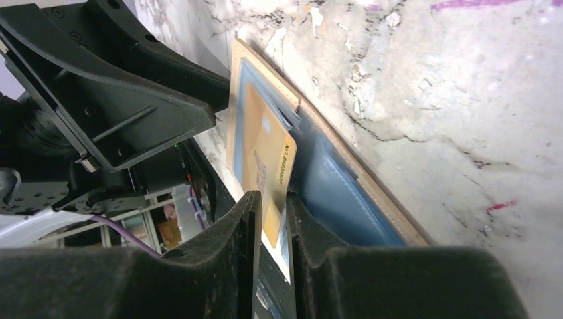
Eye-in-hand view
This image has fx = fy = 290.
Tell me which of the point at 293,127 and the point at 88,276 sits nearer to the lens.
Closer: the point at 88,276
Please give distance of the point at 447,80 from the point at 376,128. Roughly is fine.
It comes to 3cm.
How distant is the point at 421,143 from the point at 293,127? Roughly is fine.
roughly 6cm
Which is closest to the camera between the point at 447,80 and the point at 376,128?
The point at 447,80 is closest.
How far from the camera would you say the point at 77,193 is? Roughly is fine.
About 31cm.
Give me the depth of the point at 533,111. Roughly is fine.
It's about 6cm away.
